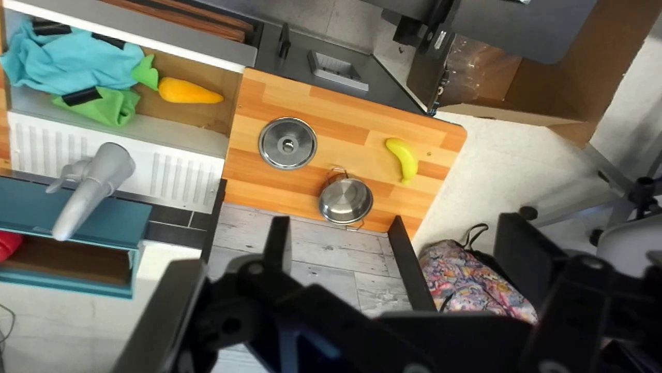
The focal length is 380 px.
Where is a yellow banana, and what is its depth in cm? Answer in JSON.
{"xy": [403, 159], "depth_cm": 65.8}
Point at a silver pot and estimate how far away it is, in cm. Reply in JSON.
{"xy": [346, 201], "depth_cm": 71.4}
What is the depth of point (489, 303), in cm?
119.3
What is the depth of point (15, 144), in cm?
61.5
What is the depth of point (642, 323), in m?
0.11
